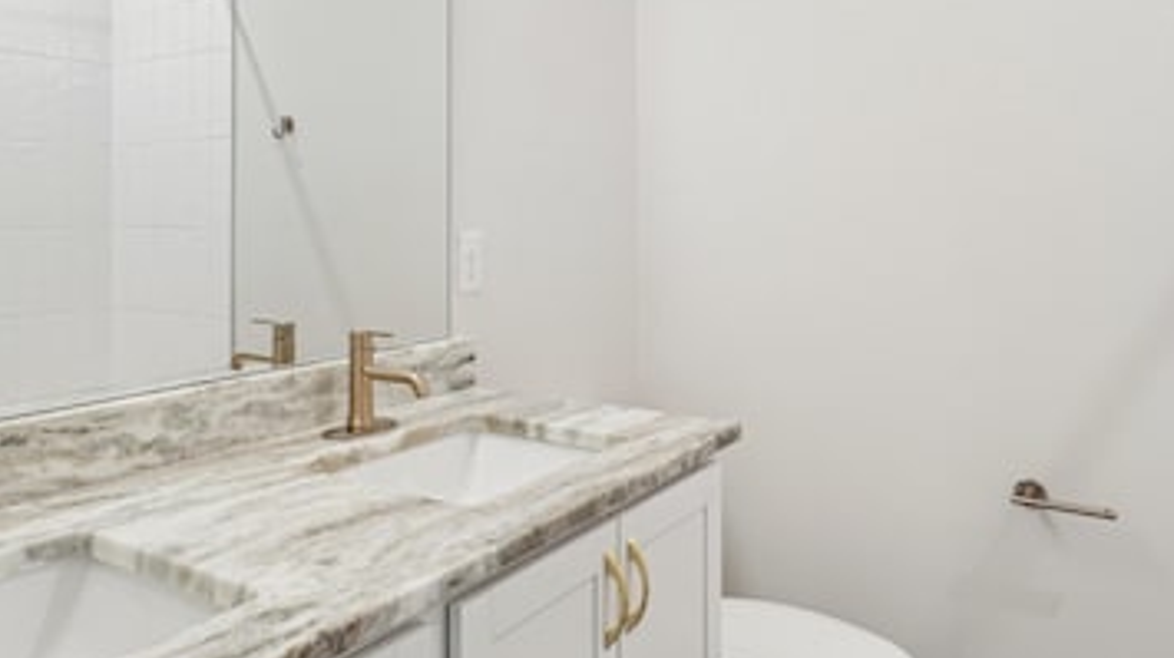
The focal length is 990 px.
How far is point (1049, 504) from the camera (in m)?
1.916
